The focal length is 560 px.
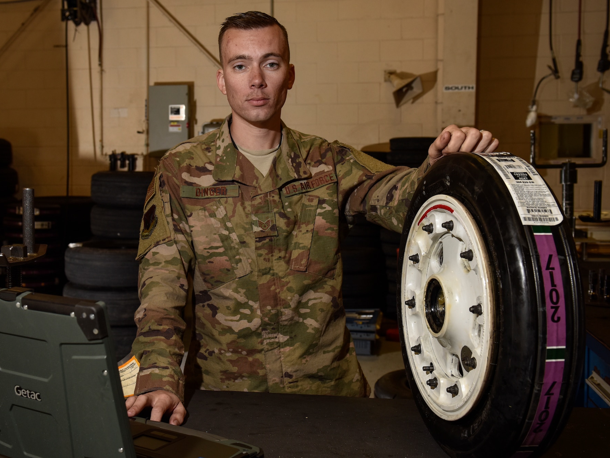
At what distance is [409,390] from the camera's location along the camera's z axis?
8.27ft

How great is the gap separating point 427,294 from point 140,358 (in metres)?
0.60

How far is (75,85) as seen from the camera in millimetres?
5428

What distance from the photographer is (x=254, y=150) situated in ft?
5.11

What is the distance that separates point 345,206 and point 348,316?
2069 millimetres

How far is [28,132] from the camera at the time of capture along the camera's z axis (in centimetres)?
554

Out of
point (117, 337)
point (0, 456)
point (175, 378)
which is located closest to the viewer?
point (0, 456)

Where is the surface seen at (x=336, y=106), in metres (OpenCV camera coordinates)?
(0.29, -1.11, 5.05)

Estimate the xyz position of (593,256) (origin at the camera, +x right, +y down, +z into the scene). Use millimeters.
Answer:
(1488, 143, 2845)

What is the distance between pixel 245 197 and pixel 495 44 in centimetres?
421

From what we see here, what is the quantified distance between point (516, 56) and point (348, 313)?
9.61ft

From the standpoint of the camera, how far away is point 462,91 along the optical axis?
4677 millimetres

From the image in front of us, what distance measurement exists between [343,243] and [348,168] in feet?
9.30

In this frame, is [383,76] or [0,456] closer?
[0,456]

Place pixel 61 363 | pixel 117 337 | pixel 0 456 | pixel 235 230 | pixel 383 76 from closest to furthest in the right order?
pixel 61 363 → pixel 0 456 → pixel 235 230 → pixel 117 337 → pixel 383 76

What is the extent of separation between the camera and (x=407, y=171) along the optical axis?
1.42 metres

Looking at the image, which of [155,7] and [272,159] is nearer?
[272,159]

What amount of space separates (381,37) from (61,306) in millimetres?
4742

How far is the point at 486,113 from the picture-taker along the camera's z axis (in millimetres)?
4990

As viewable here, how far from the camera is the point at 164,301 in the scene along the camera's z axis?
124cm

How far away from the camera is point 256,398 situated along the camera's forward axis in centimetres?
110

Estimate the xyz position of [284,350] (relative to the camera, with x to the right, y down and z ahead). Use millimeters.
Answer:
(-55, 322, 1477)

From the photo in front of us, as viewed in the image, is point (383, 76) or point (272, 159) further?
point (383, 76)
